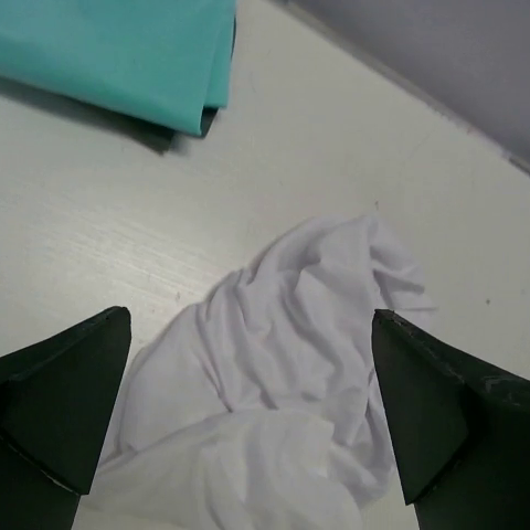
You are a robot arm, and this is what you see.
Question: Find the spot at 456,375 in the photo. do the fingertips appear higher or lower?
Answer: higher

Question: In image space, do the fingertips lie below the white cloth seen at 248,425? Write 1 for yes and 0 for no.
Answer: 0

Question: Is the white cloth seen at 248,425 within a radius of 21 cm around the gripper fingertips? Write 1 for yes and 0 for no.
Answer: 0

